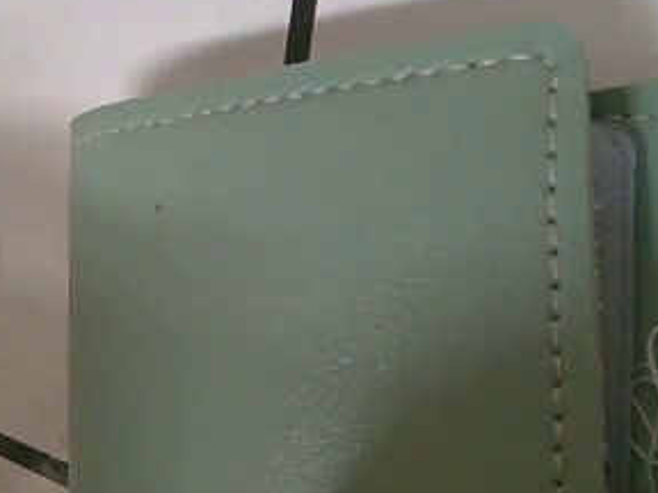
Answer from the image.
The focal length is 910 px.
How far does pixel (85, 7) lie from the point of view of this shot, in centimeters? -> 14.4 cm
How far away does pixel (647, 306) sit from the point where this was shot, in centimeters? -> 8.9 cm
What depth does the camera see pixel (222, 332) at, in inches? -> 4.0 in
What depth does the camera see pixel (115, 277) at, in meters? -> 0.113 m
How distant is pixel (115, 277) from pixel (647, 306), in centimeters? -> 6.2 cm
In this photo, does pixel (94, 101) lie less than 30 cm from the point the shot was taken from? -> yes
